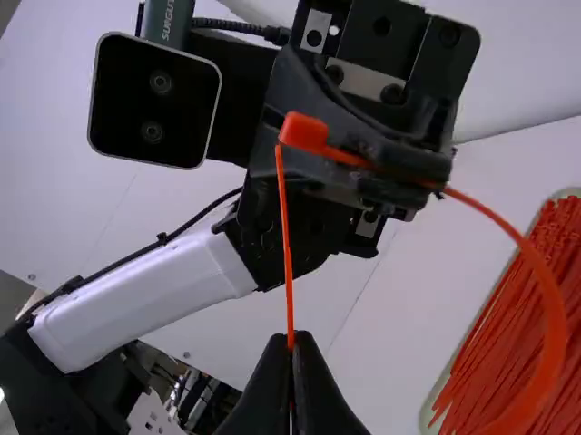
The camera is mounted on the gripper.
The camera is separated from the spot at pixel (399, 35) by 131 mm.
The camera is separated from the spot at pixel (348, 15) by 130 mm.
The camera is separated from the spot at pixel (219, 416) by 1762 mm.
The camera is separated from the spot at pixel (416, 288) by 668 mm.
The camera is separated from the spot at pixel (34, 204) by 796 mm.
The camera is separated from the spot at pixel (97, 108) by 122 mm.
